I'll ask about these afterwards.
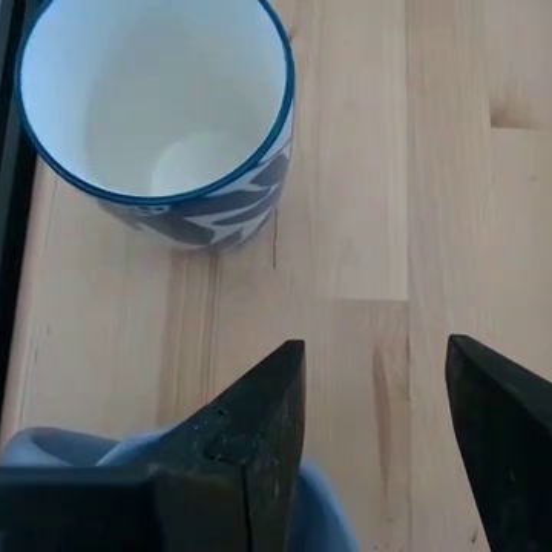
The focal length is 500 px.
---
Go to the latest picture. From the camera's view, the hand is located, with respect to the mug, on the right.
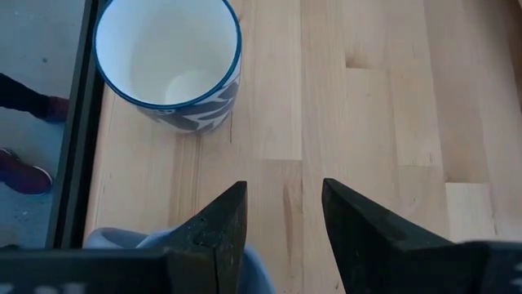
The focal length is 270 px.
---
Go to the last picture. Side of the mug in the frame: left.
